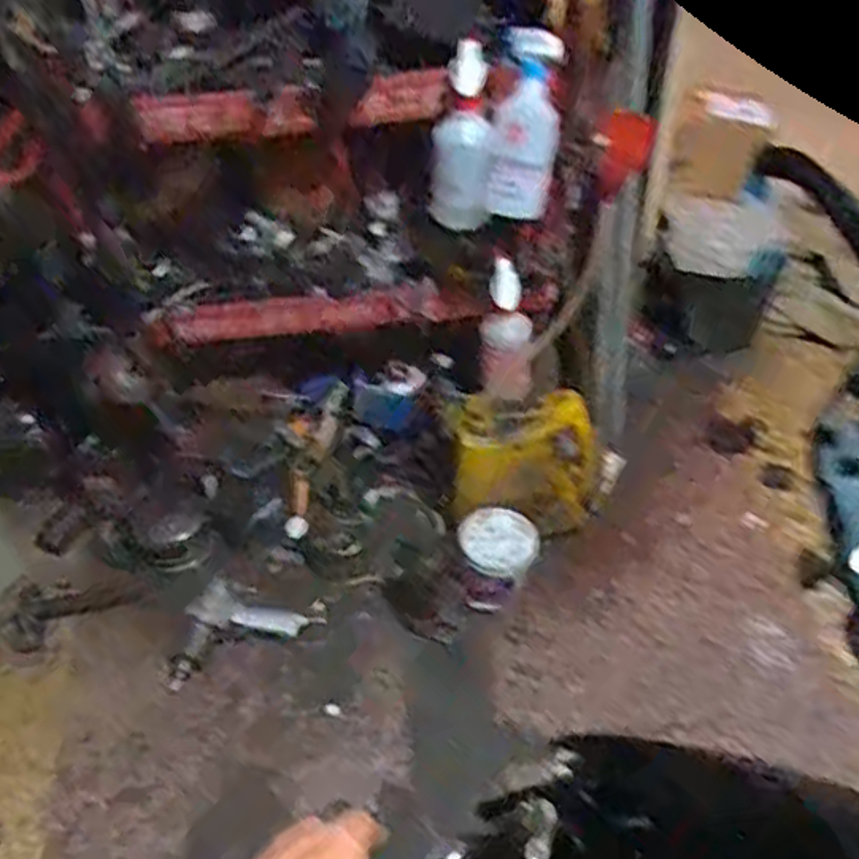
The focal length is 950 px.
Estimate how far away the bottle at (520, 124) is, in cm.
122.9
